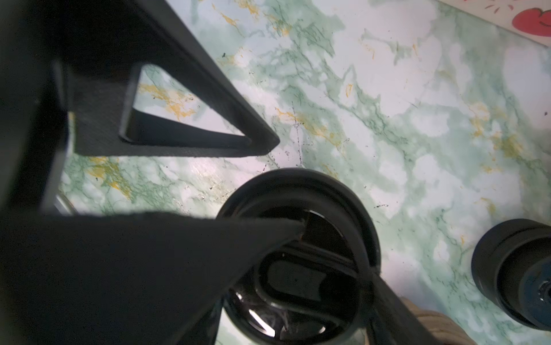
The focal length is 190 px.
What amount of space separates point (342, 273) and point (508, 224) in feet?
0.732

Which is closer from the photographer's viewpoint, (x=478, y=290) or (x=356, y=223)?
(x=356, y=223)

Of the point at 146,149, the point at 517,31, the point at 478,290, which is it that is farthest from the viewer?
the point at 478,290

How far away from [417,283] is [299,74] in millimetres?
244

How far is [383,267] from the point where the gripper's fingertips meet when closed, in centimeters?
16.2

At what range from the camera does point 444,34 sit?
18.5cm

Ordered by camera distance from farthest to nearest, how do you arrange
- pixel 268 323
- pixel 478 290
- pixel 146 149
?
1. pixel 478 290
2. pixel 146 149
3. pixel 268 323

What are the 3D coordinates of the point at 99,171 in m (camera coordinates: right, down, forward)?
(-0.215, 0.004, 0.215)

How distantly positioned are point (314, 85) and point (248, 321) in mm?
186

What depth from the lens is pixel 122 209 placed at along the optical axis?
0.716ft

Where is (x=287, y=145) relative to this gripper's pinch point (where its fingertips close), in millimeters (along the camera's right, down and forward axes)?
(-3, -72, 108)

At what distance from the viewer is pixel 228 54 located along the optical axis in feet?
0.647

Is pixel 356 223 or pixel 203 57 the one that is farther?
pixel 356 223

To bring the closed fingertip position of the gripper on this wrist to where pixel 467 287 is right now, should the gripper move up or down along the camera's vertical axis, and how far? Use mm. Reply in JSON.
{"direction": "down", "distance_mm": 71}

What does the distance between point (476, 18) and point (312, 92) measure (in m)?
0.165

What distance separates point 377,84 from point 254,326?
0.206 metres

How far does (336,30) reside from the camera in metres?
0.190

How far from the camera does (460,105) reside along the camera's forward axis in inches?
7.49

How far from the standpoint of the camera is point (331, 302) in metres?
0.085

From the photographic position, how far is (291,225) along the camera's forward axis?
0.233ft

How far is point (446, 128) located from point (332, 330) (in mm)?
202

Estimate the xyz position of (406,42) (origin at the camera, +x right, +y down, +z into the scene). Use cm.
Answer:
(11.2, -11.4, 18.7)

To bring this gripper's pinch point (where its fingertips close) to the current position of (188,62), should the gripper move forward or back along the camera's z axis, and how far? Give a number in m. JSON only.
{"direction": "back", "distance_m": 0.038}

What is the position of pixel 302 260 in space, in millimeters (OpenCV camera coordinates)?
(5, 39, 86)

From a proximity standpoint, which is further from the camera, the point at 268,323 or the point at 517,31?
the point at 517,31

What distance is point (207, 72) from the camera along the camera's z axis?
6.1 centimetres

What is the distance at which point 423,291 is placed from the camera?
0.688ft
